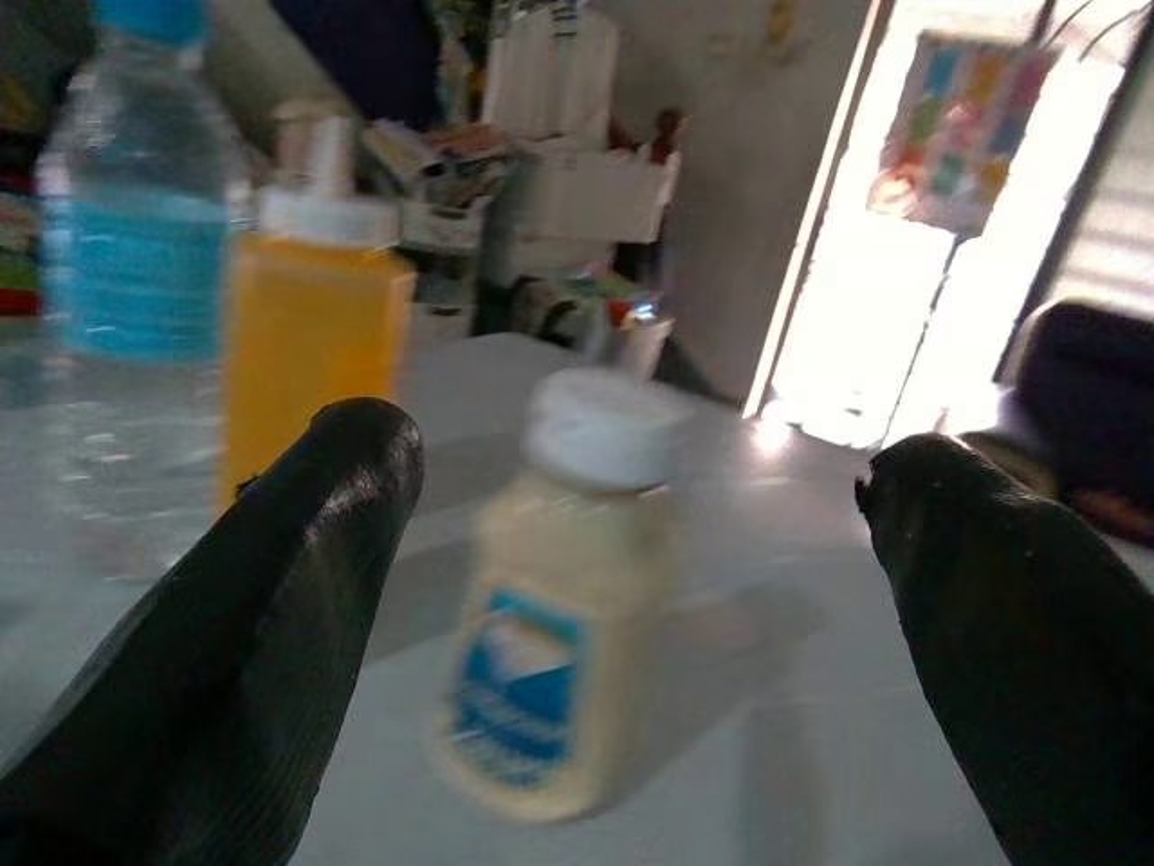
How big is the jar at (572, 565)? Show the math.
Real size ≈ 13.8 cm
Opposite edges: (514, 815), (618, 373)
Apparent size = sqrt((618 - 514)^2 + (815 - 373)^2) = 454 px
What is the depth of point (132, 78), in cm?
23.7
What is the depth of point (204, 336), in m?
0.26
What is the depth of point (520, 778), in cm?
21.5
